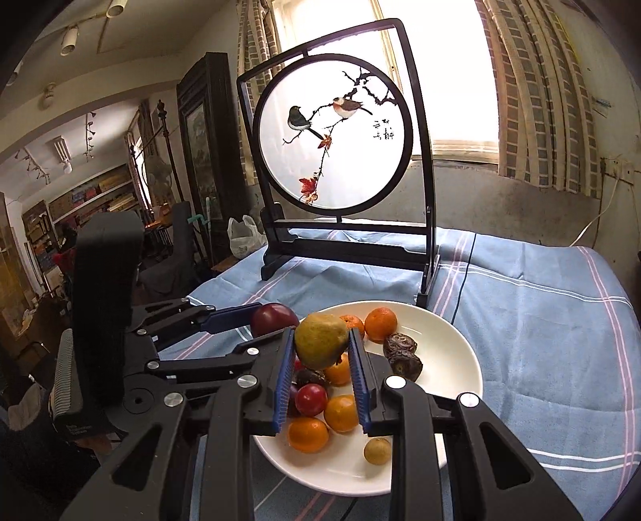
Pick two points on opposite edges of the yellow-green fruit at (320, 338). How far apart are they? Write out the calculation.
Real span: about 2.8 cm
Endpoints: (317, 370), (323, 313)
Span in the image = sqrt((323 - 317)^2 + (370 - 313)^2) = 57 px
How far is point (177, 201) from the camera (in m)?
2.003
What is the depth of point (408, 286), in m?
0.415
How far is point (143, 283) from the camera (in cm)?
170.1
